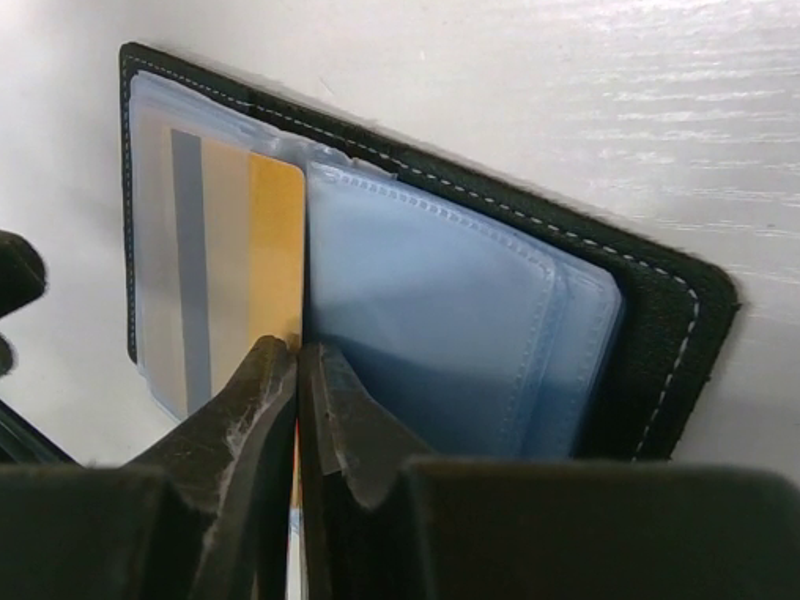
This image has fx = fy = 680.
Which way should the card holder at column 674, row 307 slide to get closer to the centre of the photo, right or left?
Left

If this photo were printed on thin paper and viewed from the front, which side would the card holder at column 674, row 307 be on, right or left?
Right

